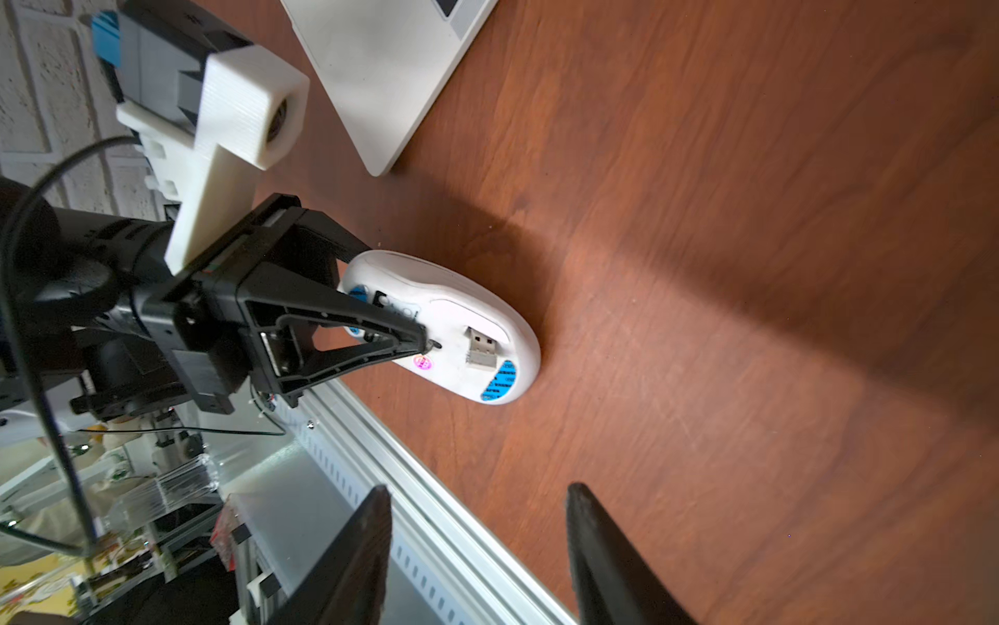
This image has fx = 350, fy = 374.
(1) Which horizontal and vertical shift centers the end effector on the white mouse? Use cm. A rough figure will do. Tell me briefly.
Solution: 2 centimeters left and 1 centimeter up in the tool frame.
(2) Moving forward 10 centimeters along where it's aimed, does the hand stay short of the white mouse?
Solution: No
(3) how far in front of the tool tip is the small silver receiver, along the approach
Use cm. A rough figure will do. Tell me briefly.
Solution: Estimated 8 centimeters.
